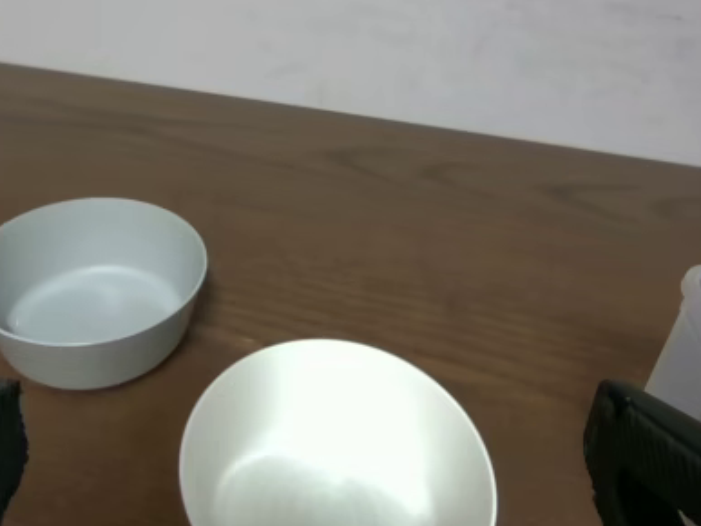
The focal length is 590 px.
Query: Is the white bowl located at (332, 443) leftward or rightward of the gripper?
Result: Right!
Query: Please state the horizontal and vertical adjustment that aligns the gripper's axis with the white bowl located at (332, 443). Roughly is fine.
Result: Go 2 cm right and 15 cm down.
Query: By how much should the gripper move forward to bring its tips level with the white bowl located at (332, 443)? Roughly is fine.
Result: 13 cm along the approach axis.
